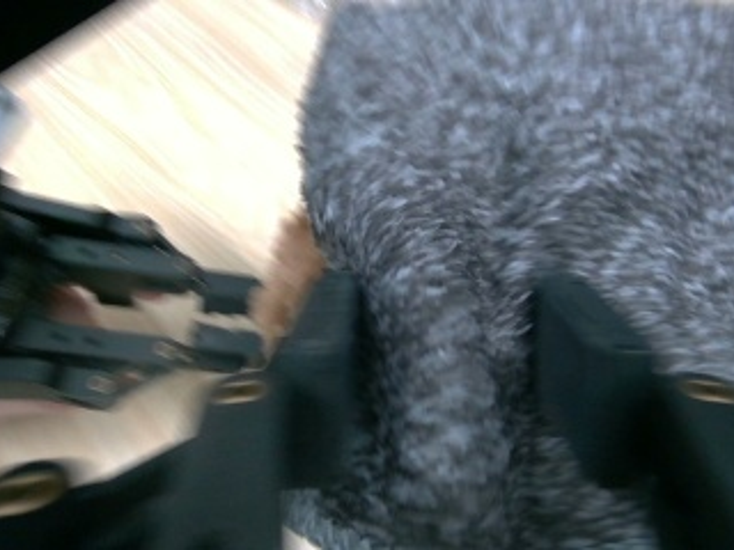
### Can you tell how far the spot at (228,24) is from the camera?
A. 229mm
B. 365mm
B. 365mm

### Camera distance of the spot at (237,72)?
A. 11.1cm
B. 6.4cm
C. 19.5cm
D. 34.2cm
D. 34.2cm

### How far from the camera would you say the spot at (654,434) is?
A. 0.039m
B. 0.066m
B. 0.066m

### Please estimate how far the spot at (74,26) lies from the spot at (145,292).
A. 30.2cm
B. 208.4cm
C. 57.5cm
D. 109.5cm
A. 30.2cm

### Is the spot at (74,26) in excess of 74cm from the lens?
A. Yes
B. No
B. No

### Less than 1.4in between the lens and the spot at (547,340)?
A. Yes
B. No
B. No

